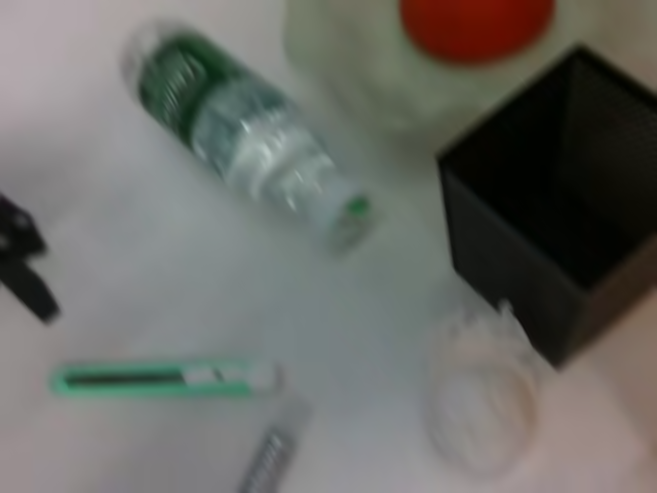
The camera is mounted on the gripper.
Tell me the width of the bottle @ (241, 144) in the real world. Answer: 0.058 m
